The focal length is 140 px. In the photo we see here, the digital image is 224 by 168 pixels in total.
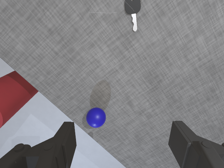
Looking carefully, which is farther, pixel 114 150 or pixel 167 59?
pixel 114 150

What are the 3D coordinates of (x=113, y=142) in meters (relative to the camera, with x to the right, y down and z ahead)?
(0.003, 0.140, 0.331)

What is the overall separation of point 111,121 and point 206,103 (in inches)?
8.25

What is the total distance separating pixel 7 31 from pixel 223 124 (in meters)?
0.481

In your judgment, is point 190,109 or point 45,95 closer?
point 45,95

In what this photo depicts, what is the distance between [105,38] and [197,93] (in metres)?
0.220

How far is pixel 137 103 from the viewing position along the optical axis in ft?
0.957

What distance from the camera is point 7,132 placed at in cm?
120.6

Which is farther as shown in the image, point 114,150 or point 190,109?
point 114,150

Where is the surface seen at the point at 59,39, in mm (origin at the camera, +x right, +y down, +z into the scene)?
(-91, -77, 236)

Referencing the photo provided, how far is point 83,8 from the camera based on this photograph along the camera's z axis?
220 millimetres

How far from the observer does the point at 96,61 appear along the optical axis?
0.253 meters

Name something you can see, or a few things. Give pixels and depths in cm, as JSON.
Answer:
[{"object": "ball", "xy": [96, 117], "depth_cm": 25.8}, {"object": "key", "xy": [133, 10], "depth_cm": 22.1}]

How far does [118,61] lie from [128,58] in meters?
0.019

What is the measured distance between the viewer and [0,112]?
26.8cm

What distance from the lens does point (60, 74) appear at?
0.261 meters

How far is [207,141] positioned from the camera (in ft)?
0.245

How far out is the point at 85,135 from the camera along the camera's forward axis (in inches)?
49.22
